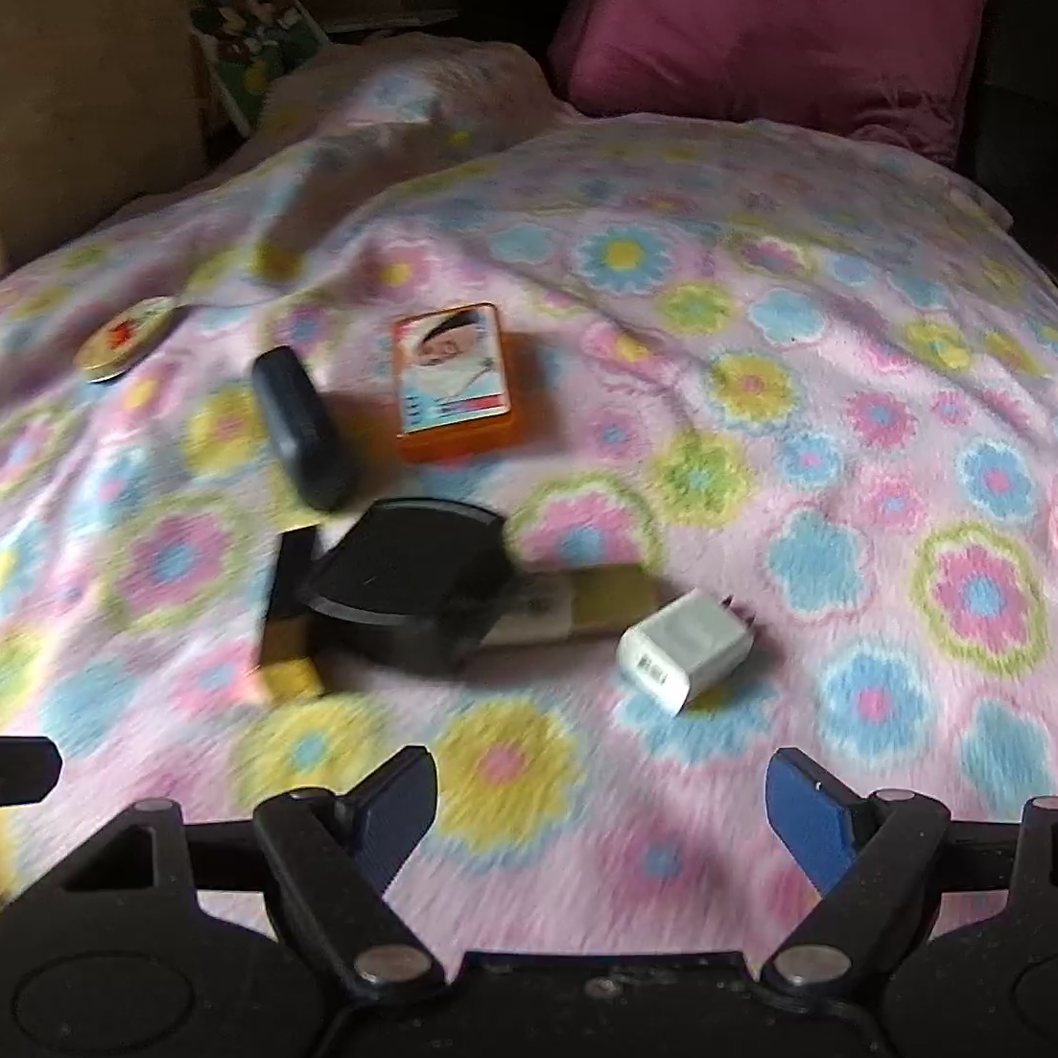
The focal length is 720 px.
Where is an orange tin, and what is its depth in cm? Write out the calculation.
Pixel: (454, 382)
Edge pixels: (396, 389), (506, 374)
Size in pixels = √((506 − 396)² + (389 − 374)²) = 111 px
True size ≈ 5.3 cm
Depth = focal length × true size / size in pixels = 720 × 5.3 / 111 = 34.4 cm
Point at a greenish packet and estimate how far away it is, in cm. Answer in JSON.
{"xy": [589, 608], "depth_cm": 27.1}
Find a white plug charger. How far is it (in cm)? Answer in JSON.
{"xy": [685, 649], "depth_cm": 25.5}
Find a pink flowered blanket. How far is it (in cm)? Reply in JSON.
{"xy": [877, 382], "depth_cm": 36.9}
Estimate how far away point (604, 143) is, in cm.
64.8
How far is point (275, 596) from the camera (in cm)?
24.9
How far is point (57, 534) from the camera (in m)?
0.274
